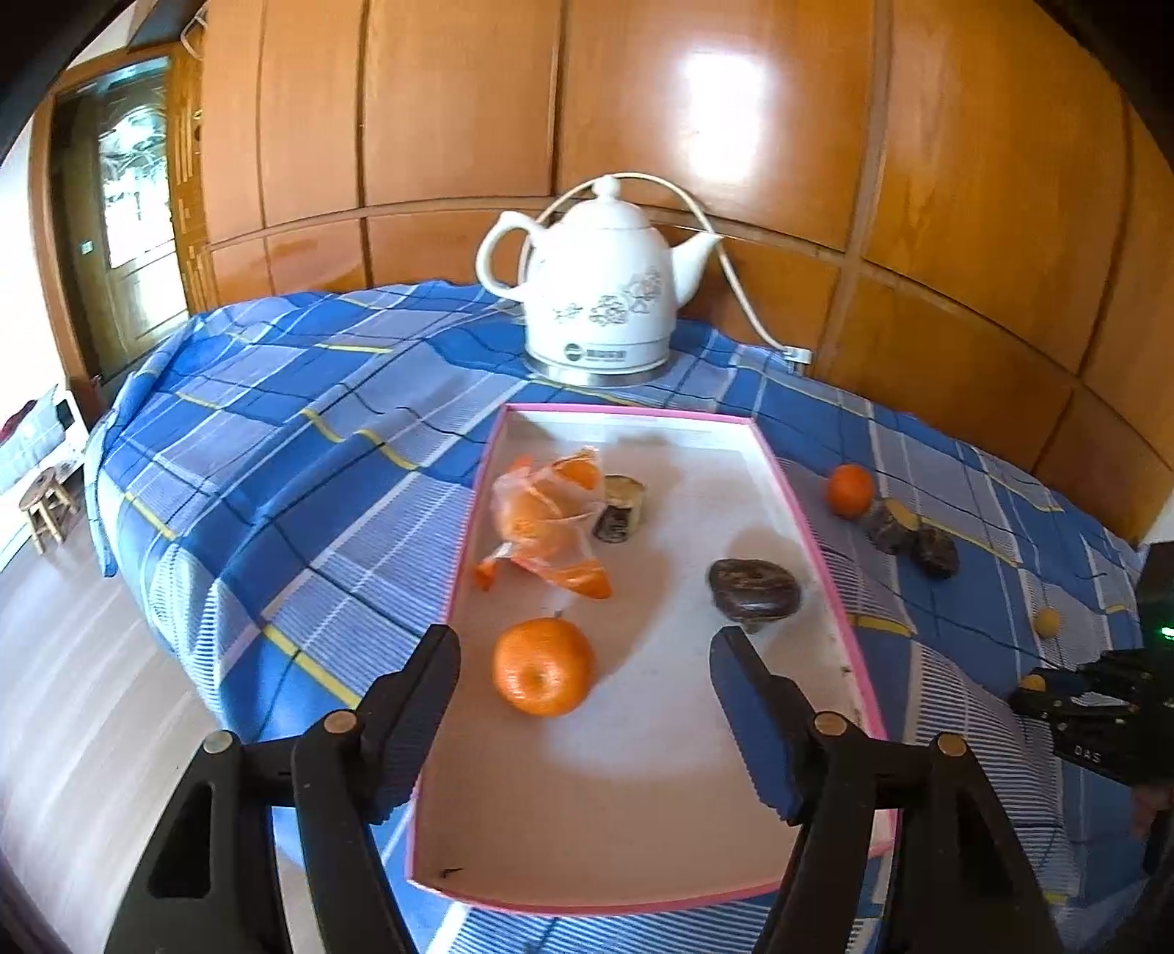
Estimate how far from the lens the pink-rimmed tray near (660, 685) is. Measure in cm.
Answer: Looks like 19.5cm.
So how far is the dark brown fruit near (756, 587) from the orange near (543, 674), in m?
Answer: Around 0.109m.
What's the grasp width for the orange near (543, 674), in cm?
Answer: I'd say 4.0cm.
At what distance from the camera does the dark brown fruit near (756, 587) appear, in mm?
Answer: 203mm from the camera.
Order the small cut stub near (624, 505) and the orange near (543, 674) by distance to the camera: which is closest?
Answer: That would be the orange.
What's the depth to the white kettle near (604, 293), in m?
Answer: It's roughly 0.353m from the lens.
